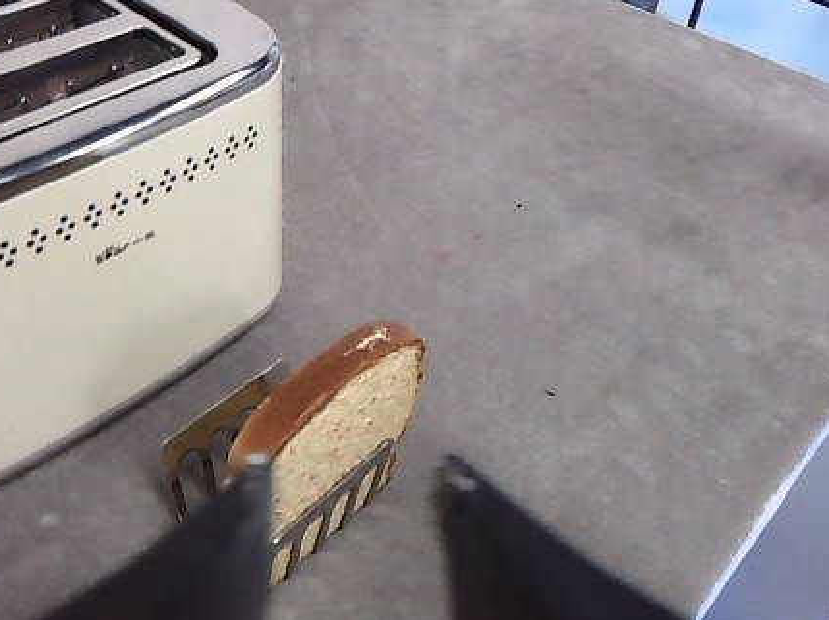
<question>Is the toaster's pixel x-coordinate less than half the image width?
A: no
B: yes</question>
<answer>B</answer>
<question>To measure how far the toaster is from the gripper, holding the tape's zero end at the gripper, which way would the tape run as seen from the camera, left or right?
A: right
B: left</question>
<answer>B</answer>
